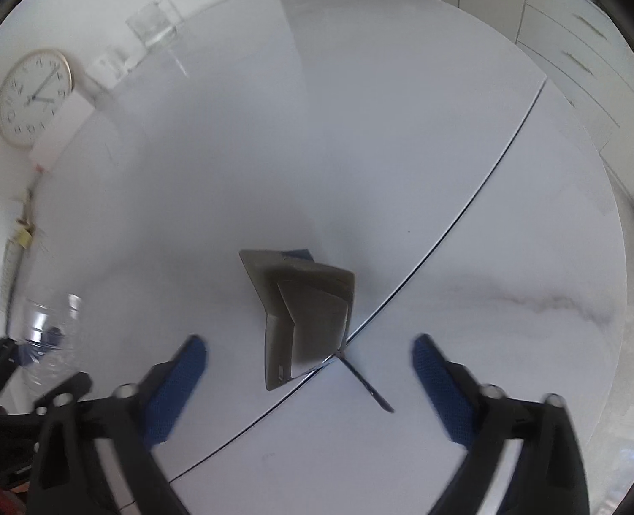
**Order point (484, 96) and point (198, 474) by distance to the camera: which is closest? Tell me briefly.**
The closer one is point (198, 474).

**Okay, how far behind point (342, 144) does point (367, 47) sit? Tell me briefly.**
by 1.3 inches

**Going by depth from the camera, is point (499, 291) the nearer one relative to point (348, 54)? (Y/N)**
Y.

**For this image, determine the depth of point (341, 399). Tell me briefly.**
Point (341, 399) sits about 5.0 inches away.

